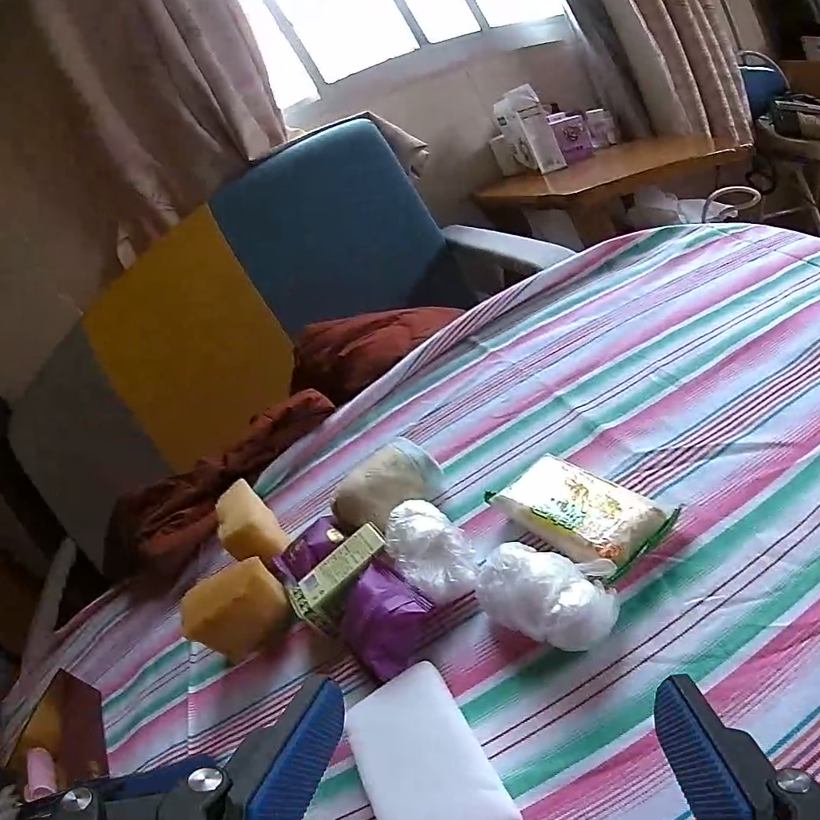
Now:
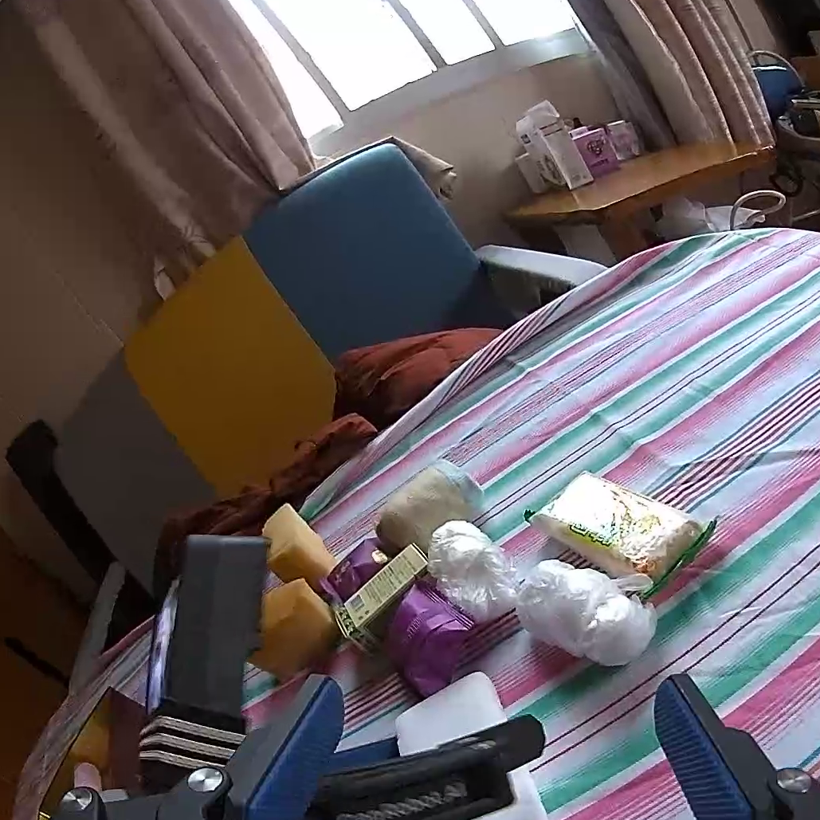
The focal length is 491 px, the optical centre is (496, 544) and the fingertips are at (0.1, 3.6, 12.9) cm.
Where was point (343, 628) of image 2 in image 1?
[297, 608]
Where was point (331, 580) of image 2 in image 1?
[284, 558]
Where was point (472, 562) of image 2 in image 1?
[430, 542]
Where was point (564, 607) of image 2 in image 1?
[526, 591]
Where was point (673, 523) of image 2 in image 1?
[637, 509]
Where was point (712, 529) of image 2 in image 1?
[676, 517]
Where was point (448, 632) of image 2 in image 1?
[406, 613]
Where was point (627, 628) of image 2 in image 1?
[590, 613]
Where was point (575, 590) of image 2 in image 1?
[538, 573]
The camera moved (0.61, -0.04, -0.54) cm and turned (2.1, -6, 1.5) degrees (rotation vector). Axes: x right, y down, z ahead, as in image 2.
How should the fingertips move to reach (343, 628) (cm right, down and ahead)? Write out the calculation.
In image 1: (297, 608)
Lens distortion: too large to triangulate
Depth by eye ≈ 29.9 cm
Right of the camera ≈ -9.8 cm
Down from the camera ≈ 5.3 cm
Offset = (right, down, depth) - fingertips = (-9.8, 5.3, 29.9) - (0.1, 3.6, 12.9) = (-9.9, 1.7, 17.0) cm
Is that point where the fingertips would close? no
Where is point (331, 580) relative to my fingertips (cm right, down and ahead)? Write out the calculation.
In image 1: (284, 558)
Lens distortion: too large to triangulate
Depth by eye ≈ 35.5 cm
Right of the camera ≈ -12.5 cm
Down from the camera ≈ 2.7 cm
Offset = (right, down, depth) - fingertips = (-12.5, 2.7, 35.5) - (0.1, 3.6, 12.9) = (-12.6, -0.9, 22.6) cm
Is that point where the fingertips would close? no
